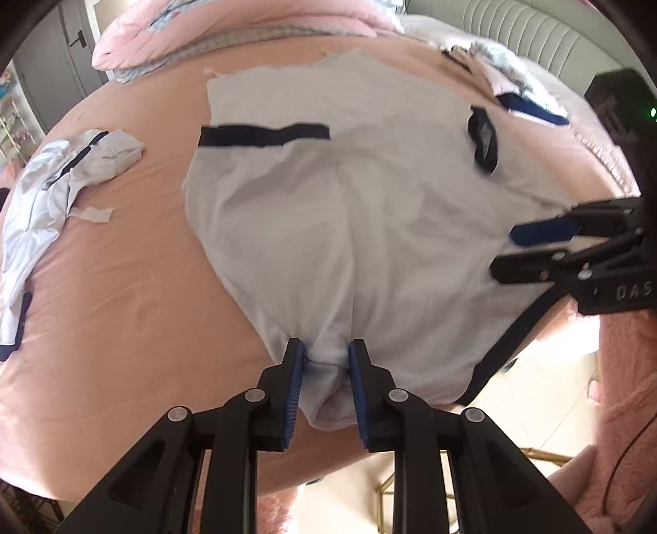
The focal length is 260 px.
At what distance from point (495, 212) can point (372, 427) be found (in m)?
0.17

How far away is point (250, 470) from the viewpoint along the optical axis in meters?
0.05

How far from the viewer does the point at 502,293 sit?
4.74 inches

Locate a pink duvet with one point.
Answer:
[245, 23]

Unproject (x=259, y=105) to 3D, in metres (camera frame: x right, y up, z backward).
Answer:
(-0.075, 0.178, -0.233)

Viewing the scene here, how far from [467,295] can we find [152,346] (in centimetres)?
17.4

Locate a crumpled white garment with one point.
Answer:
(65, 173)

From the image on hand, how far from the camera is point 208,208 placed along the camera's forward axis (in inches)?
5.27

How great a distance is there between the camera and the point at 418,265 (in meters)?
0.13

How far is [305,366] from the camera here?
0.347 ft

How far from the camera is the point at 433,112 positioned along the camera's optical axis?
0.752ft

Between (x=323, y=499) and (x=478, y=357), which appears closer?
(x=478, y=357)

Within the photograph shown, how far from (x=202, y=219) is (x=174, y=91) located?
0.39 meters

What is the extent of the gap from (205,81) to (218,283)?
0.40 m

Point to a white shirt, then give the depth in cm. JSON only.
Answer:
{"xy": [370, 212], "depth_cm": 14.5}

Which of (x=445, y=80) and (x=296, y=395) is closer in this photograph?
(x=296, y=395)

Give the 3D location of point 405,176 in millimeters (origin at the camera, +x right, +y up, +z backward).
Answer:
(53, 63, -165)

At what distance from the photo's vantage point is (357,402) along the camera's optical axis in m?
0.08

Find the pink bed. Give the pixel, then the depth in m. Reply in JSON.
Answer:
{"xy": [120, 286], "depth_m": 0.132}

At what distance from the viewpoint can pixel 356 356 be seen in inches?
3.71

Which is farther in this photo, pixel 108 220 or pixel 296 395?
pixel 108 220
